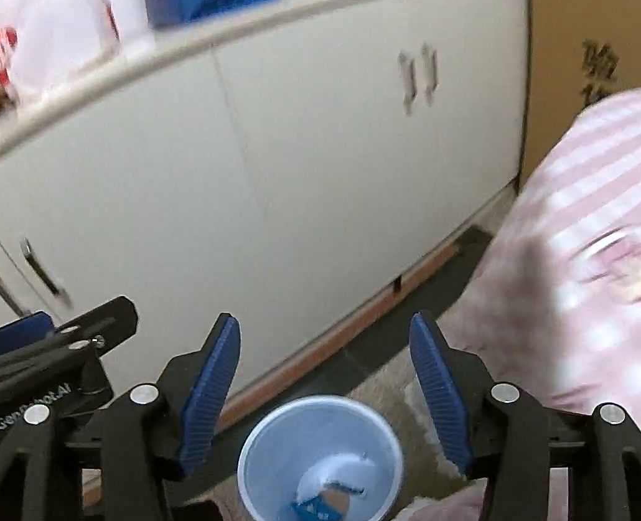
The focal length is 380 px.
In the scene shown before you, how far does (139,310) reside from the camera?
22.42 inches

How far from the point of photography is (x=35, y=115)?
33.7 cm

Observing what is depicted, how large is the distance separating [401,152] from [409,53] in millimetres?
207

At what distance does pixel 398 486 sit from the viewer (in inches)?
18.13

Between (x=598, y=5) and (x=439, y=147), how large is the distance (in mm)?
588

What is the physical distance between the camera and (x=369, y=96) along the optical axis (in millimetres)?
628

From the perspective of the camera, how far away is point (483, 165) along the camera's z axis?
988mm

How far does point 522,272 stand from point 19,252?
0.56m

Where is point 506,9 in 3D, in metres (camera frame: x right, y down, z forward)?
(0.472, -0.618, 0.727)

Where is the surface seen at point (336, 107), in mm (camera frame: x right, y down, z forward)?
(26, -253, 601)

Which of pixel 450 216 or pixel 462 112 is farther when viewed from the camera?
pixel 450 216

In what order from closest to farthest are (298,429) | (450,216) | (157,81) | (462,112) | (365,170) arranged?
(157,81) → (298,429) → (365,170) → (462,112) → (450,216)

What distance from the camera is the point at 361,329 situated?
3.224ft

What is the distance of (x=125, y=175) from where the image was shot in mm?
451

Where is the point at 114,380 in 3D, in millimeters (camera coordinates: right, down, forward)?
(-374, 228, 607)

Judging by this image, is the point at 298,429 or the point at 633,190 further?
the point at 298,429

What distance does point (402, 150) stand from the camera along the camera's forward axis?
75.3cm

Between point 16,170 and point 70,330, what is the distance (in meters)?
0.39

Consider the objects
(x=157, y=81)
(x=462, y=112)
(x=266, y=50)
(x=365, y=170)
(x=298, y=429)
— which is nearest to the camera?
(x=157, y=81)

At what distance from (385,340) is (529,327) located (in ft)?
2.51

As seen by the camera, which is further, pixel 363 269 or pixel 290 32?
pixel 363 269

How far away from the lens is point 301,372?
91.9cm

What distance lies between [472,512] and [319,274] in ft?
2.14
